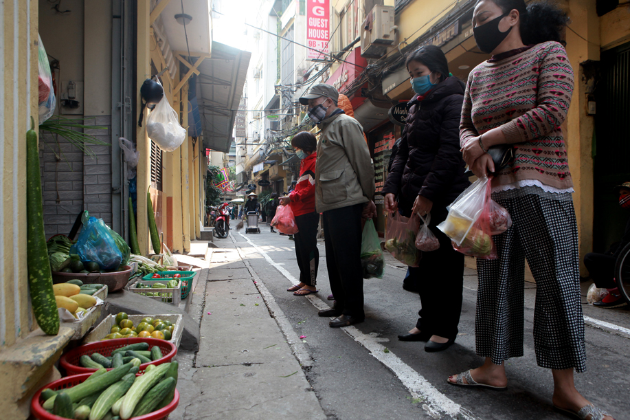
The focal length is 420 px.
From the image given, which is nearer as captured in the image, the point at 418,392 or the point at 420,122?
the point at 418,392

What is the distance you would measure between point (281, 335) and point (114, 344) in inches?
52.3

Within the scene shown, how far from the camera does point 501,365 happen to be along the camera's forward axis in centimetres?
219

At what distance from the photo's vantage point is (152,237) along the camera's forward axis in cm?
519

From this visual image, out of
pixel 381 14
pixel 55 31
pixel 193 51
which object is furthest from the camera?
pixel 381 14

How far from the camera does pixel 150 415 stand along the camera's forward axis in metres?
1.46

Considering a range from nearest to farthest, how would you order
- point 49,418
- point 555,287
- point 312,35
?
1. point 49,418
2. point 555,287
3. point 312,35

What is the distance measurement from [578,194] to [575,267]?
4.51 m

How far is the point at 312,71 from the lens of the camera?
20.2 m

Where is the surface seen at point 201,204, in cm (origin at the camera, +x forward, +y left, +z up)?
(1860, 506, 24)

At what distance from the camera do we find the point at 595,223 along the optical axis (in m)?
5.80

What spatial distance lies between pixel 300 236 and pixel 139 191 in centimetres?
192

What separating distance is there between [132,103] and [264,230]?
17563mm

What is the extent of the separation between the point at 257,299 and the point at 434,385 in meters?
2.67

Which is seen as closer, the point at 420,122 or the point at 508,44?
the point at 508,44

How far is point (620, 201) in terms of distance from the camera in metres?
4.33

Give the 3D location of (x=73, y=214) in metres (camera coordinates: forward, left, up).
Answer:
(4.55, 2.64, -0.05)

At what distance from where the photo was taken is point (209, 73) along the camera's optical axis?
9.91 m

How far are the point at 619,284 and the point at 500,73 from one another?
2.96 metres

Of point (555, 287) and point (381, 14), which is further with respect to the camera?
point (381, 14)

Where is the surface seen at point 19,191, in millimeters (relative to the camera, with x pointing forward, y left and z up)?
(1630, 1155, 72)

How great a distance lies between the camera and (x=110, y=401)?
4.97 ft

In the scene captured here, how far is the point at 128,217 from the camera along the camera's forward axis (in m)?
4.67
